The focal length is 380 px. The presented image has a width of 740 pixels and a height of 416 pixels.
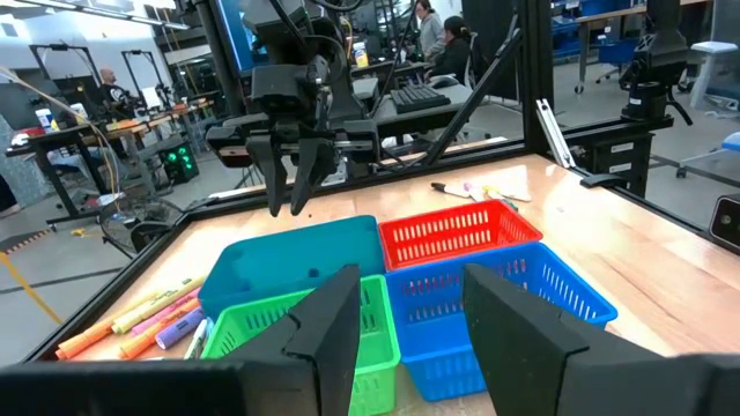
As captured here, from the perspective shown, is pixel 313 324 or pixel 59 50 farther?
pixel 59 50

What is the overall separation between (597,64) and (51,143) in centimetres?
605.2

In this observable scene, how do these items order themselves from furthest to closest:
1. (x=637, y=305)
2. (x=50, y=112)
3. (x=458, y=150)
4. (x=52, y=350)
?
(x=50, y=112)
(x=458, y=150)
(x=52, y=350)
(x=637, y=305)

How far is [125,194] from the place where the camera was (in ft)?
11.37

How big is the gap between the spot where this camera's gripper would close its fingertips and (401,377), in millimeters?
227

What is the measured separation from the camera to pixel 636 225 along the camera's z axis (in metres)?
0.44

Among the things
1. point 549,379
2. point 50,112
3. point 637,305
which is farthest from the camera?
point 50,112

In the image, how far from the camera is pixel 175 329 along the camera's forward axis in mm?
408

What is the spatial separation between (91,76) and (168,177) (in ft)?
3.70

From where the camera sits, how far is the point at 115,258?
2819 mm

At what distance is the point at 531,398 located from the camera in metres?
0.07

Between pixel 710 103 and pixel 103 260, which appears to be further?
pixel 103 260

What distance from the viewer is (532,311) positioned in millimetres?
74

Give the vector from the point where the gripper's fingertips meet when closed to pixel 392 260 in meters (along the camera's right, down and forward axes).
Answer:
(0.013, 0.040, 0.346)

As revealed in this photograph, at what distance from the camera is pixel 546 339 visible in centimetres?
6.4

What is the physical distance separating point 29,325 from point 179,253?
7.716 ft

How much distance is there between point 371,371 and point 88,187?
436.0 cm

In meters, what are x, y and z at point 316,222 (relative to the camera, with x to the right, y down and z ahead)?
(-0.097, 0.018, 0.641)

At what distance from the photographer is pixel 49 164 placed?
3.40 metres

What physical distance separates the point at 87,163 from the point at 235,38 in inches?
129.91

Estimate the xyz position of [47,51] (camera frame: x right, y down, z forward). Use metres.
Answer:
(-3.012, -1.486, 3.434)

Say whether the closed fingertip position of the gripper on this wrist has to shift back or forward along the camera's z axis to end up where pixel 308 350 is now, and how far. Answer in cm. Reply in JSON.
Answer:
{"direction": "back", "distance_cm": 4.9}

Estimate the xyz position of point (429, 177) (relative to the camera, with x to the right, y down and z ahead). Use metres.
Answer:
(0.111, -0.067, 0.736)

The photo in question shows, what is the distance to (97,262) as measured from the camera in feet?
9.16

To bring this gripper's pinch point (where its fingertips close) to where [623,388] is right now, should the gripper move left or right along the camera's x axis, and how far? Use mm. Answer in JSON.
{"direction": "right", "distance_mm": 21}

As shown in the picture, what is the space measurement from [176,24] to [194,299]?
479.2 cm
